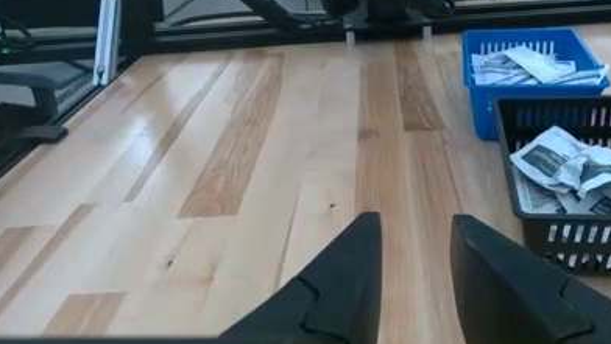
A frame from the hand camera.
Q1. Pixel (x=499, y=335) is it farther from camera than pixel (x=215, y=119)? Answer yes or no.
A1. No.

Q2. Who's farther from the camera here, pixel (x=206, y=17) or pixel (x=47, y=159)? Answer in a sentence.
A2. Pixel (x=206, y=17) is deeper.

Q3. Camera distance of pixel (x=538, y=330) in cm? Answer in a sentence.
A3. The camera is 6 cm from pixel (x=538, y=330).

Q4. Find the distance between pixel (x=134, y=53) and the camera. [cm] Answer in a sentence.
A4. It's roughly 75 cm from the lens.

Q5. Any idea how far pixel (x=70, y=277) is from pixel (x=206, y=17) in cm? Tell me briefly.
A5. Approximately 56 cm.

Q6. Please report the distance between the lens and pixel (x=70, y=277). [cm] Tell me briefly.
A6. Looks like 35 cm.

